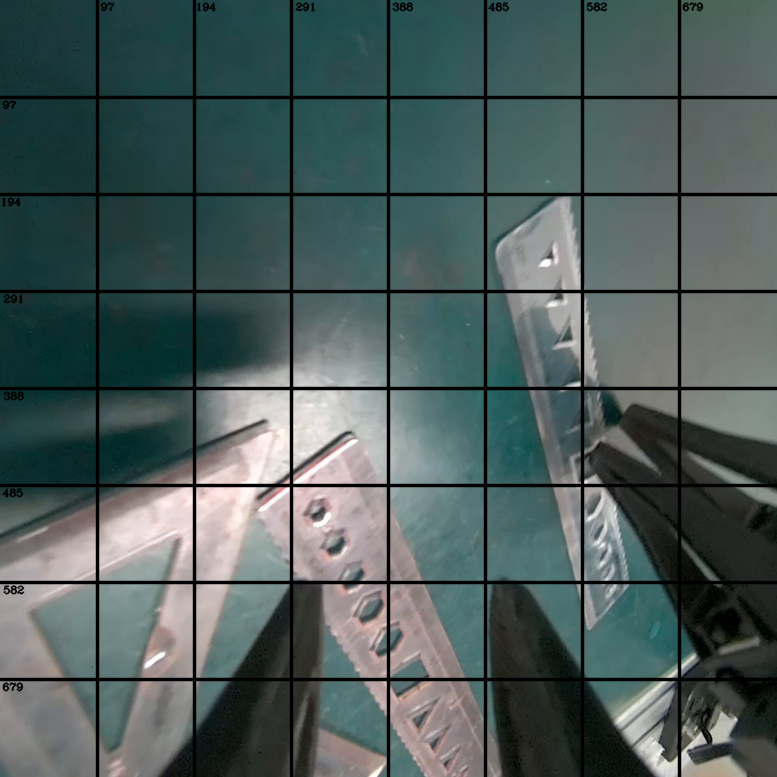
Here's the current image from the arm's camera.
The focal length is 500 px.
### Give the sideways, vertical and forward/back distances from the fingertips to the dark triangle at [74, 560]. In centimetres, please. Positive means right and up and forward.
[-6.9, 0.2, 0.9]

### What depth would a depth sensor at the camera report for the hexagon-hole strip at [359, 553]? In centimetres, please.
14.7

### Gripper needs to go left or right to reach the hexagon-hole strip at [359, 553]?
left

